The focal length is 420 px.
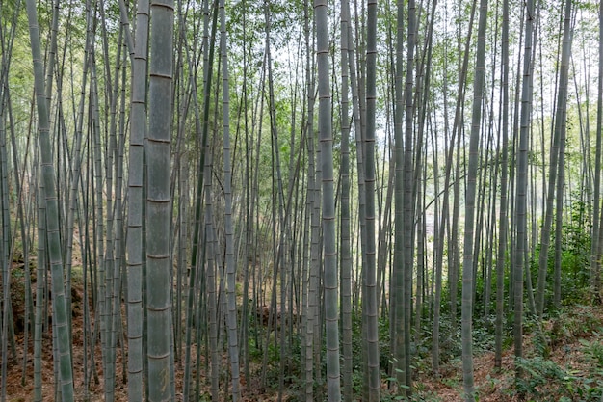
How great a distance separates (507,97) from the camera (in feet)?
11.4

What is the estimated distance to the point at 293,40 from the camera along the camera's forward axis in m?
4.77

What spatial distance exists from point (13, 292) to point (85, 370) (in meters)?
3.08

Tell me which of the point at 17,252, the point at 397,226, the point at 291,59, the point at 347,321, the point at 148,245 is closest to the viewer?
the point at 148,245

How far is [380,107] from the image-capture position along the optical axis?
6246 millimetres

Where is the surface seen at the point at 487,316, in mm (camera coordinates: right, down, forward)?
(2276, 1411, 5090)

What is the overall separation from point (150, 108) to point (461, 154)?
9.24m

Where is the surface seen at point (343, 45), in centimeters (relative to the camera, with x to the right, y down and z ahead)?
(20, -73, 197)

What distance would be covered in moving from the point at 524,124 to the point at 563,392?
1752 mm

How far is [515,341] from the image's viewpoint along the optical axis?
309 centimetres

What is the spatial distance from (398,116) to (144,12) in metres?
1.53

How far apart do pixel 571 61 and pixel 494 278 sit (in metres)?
3.55

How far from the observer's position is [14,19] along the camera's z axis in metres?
3.28

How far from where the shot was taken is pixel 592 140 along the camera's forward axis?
9.05 metres

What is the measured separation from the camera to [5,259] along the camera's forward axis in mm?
3633

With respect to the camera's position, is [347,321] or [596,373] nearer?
[347,321]

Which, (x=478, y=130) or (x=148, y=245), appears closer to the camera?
(x=148, y=245)

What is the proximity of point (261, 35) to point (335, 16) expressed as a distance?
41.7 inches

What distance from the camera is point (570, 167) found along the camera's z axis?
10359 millimetres

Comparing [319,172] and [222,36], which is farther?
[319,172]

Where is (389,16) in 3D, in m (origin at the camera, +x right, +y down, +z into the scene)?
(0.76, -1.58, 3.59)

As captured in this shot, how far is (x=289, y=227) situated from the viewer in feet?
14.4

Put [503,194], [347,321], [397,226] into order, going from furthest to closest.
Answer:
1. [503,194]
2. [397,226]
3. [347,321]
